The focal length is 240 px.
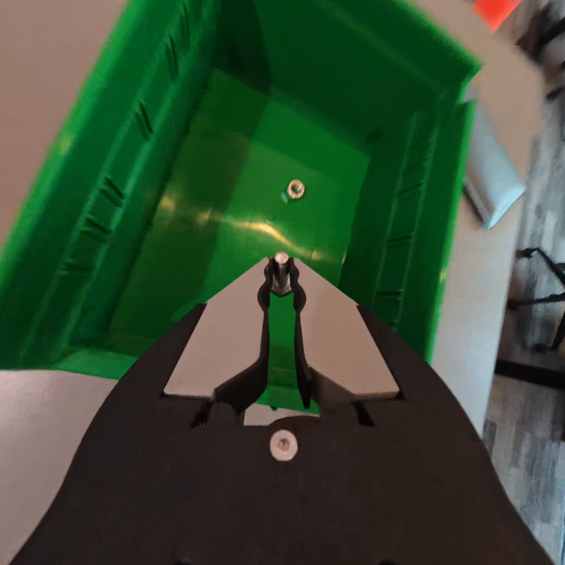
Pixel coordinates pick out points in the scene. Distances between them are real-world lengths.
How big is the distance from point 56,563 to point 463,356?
1.226 ft

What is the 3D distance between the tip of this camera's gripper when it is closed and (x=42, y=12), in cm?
26.5

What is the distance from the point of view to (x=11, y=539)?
0.157 metres

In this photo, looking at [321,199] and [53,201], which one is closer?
[53,201]

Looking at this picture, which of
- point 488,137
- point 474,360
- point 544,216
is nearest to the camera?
point 474,360

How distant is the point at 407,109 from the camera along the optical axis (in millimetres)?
226

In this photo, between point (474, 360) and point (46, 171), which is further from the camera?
point (474, 360)

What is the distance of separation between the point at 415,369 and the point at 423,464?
28mm

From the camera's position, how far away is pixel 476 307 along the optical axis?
0.311 meters

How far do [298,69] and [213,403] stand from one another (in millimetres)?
275

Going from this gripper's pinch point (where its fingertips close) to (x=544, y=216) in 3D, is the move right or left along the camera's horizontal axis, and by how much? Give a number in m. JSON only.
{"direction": "right", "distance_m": 1.852}

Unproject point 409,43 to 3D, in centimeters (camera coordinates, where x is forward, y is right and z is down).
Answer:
(18.2, 9.8, -18.4)

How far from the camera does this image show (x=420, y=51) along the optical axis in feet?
0.606

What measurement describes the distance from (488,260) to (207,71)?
1.304 ft

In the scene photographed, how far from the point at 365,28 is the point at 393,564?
282 mm

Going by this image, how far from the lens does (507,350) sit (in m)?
1.465

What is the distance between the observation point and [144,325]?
188 millimetres

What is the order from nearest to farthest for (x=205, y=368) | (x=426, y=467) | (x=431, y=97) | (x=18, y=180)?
(x=426, y=467), (x=205, y=368), (x=18, y=180), (x=431, y=97)

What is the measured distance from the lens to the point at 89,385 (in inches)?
6.92

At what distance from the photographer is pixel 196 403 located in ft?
0.202

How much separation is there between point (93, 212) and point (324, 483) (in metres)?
0.149

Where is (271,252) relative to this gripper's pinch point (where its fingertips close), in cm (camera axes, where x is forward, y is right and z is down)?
(7.3, -1.0, -1.4)

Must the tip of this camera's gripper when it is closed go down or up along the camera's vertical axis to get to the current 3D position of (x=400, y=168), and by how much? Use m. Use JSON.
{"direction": "up", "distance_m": 0.092}

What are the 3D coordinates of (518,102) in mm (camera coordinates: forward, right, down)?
(371, 370, -282)

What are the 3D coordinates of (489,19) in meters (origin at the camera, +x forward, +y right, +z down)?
(1.076, 0.941, -1.194)

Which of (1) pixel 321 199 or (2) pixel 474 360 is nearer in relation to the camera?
(1) pixel 321 199

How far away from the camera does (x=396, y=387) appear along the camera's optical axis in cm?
6.5
